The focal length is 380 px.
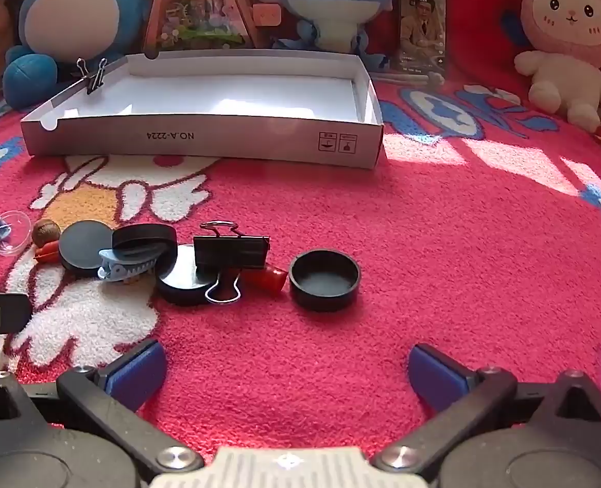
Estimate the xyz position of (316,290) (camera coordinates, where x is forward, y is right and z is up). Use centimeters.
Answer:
(17.6, 0.7, -2.1)

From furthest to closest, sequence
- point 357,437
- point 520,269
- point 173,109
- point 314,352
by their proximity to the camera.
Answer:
point 173,109, point 520,269, point 314,352, point 357,437

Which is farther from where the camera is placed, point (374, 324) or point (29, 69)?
point (29, 69)

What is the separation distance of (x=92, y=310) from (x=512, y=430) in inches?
6.66

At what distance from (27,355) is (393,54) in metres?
0.56

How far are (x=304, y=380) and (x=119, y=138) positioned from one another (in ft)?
0.75

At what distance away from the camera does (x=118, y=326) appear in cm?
15.4

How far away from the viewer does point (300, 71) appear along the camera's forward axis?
432 millimetres

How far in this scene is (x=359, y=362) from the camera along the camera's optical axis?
0.15 metres

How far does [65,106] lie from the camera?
315mm

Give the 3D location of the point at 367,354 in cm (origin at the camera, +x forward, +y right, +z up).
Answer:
(15.4, 2.8, -4.6)

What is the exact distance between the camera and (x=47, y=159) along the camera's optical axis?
274mm

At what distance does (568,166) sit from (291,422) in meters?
0.36

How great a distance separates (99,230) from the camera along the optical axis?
0.19 metres

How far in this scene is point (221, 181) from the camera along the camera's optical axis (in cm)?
25.0

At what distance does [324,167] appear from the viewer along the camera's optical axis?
0.27 metres

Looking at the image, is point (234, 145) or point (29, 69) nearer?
point (234, 145)

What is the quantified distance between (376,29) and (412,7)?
69 millimetres

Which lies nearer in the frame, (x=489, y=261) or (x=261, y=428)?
(x=261, y=428)

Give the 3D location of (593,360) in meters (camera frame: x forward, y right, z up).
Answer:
(0.146, 0.149, -0.057)

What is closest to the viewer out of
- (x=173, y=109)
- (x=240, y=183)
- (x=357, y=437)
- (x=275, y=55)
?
(x=357, y=437)

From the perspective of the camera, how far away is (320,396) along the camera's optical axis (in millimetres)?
138

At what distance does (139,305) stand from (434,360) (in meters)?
0.13
